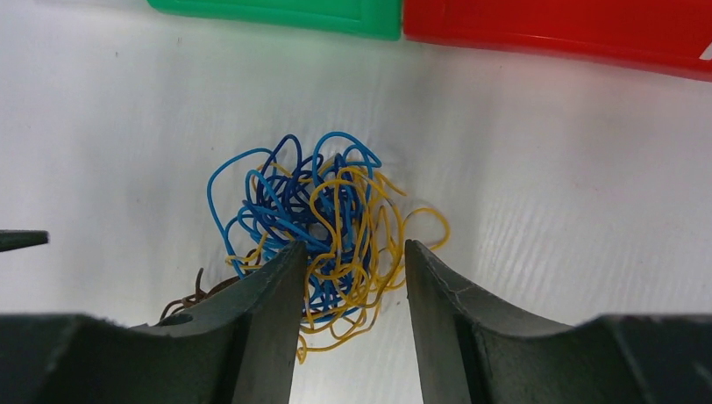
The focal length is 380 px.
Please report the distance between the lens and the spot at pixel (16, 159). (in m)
0.249
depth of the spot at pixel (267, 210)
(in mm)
191
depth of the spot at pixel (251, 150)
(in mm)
207
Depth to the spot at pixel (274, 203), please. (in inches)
7.8
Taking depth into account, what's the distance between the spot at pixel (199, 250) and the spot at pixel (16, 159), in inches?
5.8
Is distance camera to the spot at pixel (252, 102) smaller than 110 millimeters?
no
